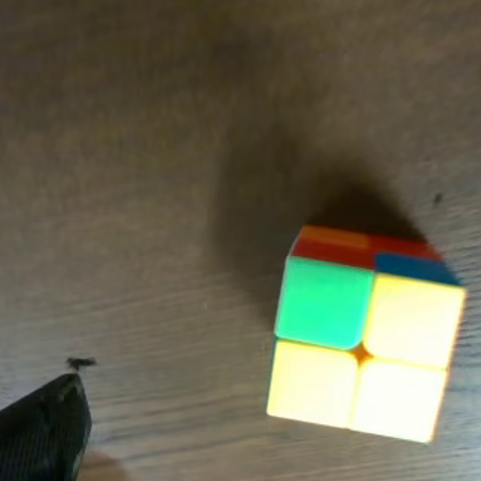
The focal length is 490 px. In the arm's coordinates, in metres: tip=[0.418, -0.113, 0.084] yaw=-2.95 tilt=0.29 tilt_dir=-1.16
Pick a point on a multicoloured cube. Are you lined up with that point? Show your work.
Multicoloured cube: at (373, 291)
Spot straight below the gripper: (307, 326)
Gap right in the image ≈ 0.018 m
Gap up in the image ≈ 0.011 m
Image right, in the arm's axes = (cos(yaw), sin(yaw)) = (cos(-2.95), sin(-2.95)) = (-0.982, -0.190)
Image up, in the arm's axes = (-sin(yaw), cos(yaw)) = (0.190, -0.982)
Move = gap right × image right + gap up × image up = 0.018 × (-0.982, -0.190) + 0.011 × (0.190, -0.982) = (-0.016, -0.014) m
New position = tip + move = (0.418, -0.113) + (-0.016, -0.014) = (0.402, -0.127) m
Distance to move = √((-0.016)² + (-0.014)²) = 0.021 m
Lined up (within 0.02 m)? 0.021 ≥ 0.02, so no
